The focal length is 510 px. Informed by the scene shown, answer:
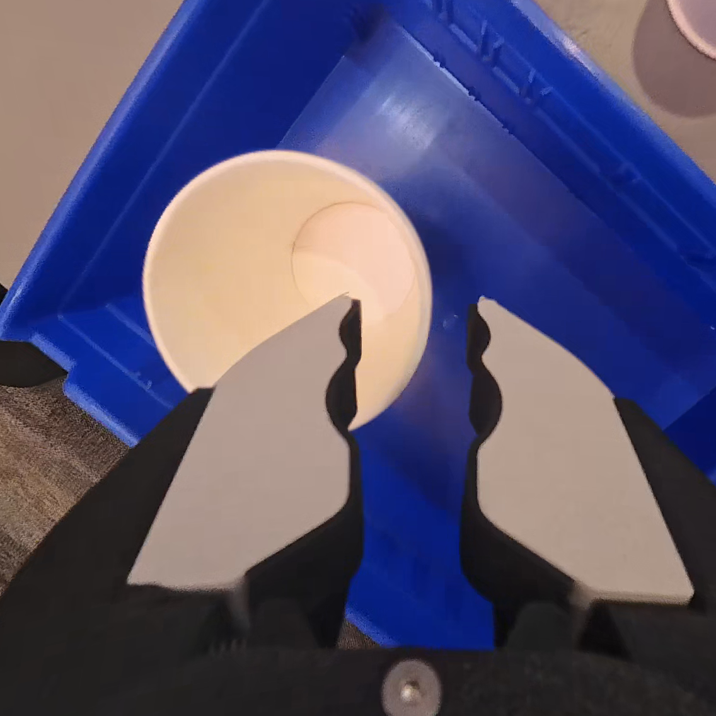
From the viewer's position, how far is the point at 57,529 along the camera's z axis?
0.07 meters

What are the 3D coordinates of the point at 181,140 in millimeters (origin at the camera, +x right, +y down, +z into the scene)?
(-68, -87, 209)

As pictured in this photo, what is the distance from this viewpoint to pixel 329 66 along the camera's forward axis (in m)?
0.25

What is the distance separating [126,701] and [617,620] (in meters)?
0.05

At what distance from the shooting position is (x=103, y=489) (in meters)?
0.08

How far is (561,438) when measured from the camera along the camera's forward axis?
8.1 centimetres

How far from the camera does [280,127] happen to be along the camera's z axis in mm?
257

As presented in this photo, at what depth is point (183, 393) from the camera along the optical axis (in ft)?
0.82

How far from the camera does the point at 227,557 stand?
0.07 meters

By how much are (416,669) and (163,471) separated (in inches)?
1.87

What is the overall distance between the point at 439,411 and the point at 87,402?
0.567ft

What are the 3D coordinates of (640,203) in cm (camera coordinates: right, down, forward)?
(11.4, -6.2, 19.0)

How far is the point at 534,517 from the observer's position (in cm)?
6.9

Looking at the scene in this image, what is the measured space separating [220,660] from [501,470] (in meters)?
0.04

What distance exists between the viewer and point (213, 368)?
0.18 metres

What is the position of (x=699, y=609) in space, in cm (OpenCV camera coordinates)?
(4.1, 3.0, 5.7)
